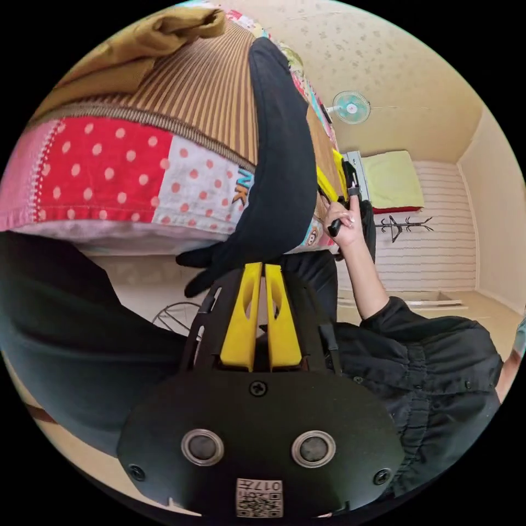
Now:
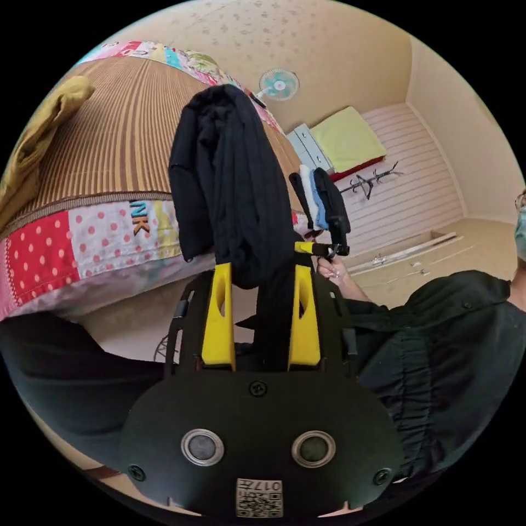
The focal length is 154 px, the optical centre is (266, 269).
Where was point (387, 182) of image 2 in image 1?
[415, 232]
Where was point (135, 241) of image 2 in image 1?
[229, 208]
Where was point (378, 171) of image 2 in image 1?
[411, 219]
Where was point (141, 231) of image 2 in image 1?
[238, 201]
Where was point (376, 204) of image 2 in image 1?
[399, 249]
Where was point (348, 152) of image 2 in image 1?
[389, 192]
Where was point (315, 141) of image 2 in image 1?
[363, 170]
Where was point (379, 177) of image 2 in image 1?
[410, 225]
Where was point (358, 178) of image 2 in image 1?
[390, 220]
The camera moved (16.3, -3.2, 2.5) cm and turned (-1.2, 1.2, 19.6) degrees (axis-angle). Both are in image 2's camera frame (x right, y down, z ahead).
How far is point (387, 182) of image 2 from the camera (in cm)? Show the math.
Match in image 1: (415, 232)
Lens distortion: too large to triangulate
Depth by eye: about 255.2 cm
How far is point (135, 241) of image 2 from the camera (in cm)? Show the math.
Match in image 1: (229, 208)
Lens distortion: too large to triangulate
Depth by eye: about 25.2 cm
